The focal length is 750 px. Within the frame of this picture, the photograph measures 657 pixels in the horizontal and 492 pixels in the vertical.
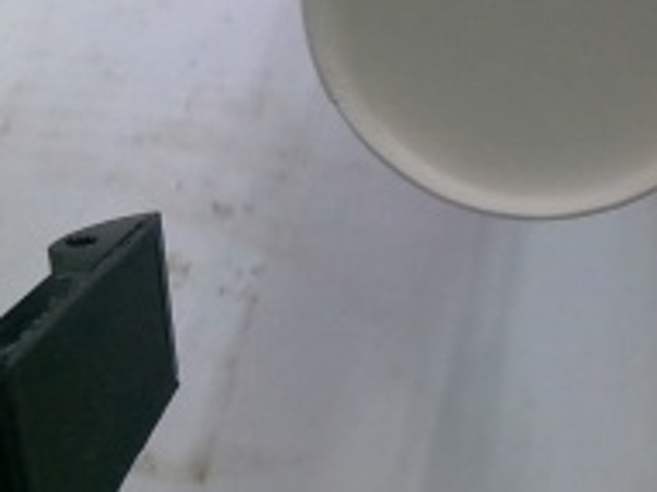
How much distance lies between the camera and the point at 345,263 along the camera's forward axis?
0.27m

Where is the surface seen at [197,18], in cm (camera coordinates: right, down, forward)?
(-5.9, -10.4, 34.9)

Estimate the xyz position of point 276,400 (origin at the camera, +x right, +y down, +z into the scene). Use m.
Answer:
(-0.016, 0.049, 0.238)

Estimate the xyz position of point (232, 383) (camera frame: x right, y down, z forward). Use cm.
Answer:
(-3.0, 4.4, 24.2)

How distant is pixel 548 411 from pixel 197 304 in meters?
0.12

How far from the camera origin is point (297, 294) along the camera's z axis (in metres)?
0.26

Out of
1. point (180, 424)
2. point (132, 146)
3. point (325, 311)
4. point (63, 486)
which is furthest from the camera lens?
point (132, 146)

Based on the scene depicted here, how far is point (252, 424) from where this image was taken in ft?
0.77

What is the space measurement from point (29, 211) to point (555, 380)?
7.79 inches

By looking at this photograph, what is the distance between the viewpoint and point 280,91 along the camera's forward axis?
12.56 inches

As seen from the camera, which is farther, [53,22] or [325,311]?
[53,22]

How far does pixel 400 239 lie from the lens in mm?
272

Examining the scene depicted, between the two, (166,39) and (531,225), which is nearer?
(531,225)

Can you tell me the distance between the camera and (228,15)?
34.9cm

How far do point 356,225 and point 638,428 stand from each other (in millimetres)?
119

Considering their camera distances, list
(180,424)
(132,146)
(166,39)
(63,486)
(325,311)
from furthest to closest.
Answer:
(166,39) → (132,146) → (325,311) → (180,424) → (63,486)

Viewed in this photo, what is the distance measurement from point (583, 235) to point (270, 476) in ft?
0.46

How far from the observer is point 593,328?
24.7cm

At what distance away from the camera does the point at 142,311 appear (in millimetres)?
100

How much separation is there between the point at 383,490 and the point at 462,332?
59 millimetres

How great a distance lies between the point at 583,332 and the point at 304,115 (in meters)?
0.14

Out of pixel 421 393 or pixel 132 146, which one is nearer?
pixel 421 393

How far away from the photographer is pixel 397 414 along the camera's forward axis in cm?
23.3
